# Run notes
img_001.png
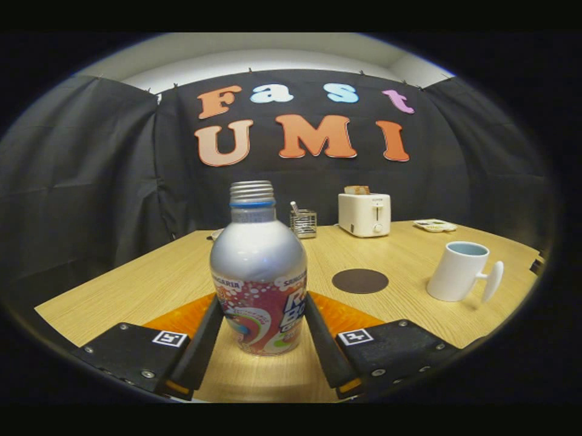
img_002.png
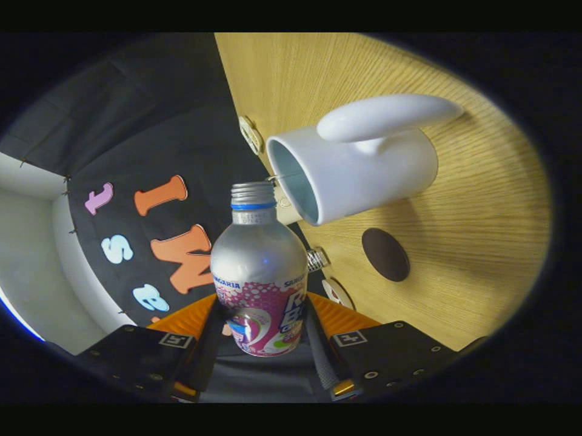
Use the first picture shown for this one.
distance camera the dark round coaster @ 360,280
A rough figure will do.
The dark round coaster @ 360,280 sits about 30 centimeters away.
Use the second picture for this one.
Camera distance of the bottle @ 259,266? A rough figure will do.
Depth: 10 centimeters.
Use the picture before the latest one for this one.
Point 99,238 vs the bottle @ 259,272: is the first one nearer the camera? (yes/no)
no
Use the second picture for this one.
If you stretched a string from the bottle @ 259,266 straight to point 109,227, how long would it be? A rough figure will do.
Around 92 centimeters.
